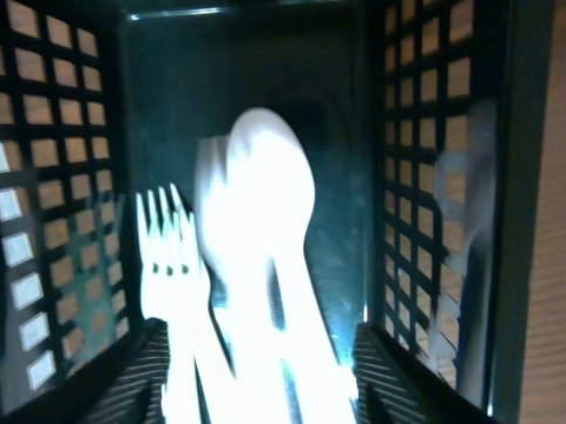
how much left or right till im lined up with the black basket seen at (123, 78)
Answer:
5.6 centimeters left
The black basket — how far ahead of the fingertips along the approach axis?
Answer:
9.1 centimeters
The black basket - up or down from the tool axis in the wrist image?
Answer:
Up
